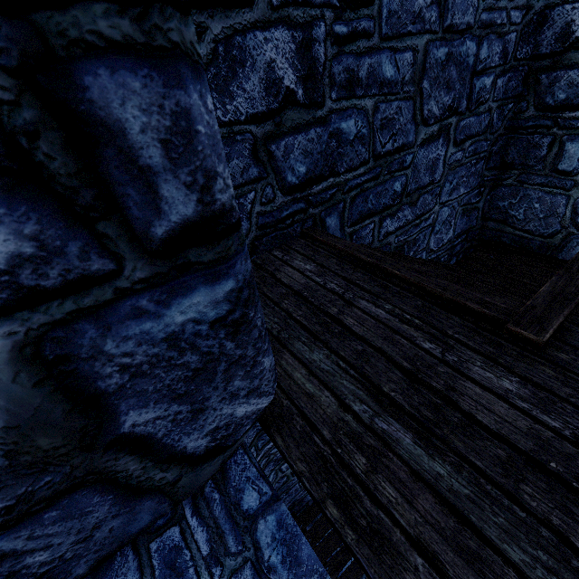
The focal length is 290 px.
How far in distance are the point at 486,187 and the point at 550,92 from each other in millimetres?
1462

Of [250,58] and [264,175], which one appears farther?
[264,175]

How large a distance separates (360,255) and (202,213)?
72.7 inches

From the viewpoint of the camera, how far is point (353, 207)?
135 inches

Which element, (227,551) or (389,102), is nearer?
(227,551)

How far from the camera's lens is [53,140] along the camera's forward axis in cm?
50

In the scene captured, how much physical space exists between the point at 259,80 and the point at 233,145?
0.50 metres

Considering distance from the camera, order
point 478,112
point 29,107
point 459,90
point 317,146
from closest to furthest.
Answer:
point 29,107, point 317,146, point 459,90, point 478,112

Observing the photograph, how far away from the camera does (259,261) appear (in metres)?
2.58

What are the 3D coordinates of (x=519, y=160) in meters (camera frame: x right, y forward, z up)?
(3.87, 4.87, 2.17)

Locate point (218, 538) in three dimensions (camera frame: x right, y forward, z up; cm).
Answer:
(-26, 107, -92)

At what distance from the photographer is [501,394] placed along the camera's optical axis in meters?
1.36

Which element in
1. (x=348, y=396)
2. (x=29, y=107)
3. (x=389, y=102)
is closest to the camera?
(x=29, y=107)

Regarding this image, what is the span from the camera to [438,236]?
5.02m

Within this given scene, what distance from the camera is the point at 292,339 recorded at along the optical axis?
1781 millimetres

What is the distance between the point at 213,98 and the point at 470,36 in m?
3.39

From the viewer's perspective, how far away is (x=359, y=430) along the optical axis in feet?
4.28

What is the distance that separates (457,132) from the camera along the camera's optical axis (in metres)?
4.05

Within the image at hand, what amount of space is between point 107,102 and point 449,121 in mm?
4526

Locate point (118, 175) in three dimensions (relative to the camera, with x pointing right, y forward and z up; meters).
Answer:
(-0.34, 0.58, 0.23)

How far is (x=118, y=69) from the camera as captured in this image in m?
0.51

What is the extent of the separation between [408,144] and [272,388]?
352 centimetres

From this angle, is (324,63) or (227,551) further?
(324,63)
